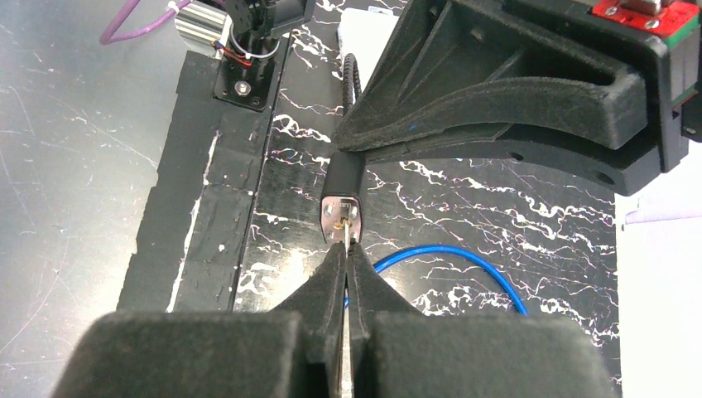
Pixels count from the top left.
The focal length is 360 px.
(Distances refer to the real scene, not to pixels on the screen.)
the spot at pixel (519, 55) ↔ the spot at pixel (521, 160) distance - 1.7in
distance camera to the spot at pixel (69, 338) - 14.6in
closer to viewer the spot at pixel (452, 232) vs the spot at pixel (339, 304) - the spot at pixel (339, 304)
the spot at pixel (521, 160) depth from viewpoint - 5.5in
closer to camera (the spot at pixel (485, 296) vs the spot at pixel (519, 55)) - the spot at pixel (519, 55)
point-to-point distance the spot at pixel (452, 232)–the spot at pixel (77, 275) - 19.5in
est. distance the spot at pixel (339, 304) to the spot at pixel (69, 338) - 16.8in
